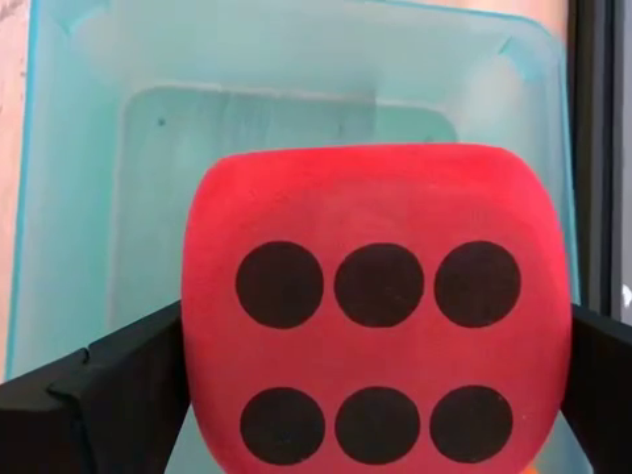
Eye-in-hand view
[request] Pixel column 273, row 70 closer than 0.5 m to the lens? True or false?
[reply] true
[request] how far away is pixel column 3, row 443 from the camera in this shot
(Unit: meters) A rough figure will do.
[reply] 0.05 m
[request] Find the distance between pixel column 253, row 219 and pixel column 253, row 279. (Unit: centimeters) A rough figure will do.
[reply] 1 cm
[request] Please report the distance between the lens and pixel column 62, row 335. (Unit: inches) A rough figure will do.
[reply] 7 in
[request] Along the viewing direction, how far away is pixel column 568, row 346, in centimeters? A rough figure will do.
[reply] 8 cm
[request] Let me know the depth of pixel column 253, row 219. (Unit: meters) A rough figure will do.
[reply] 0.08 m
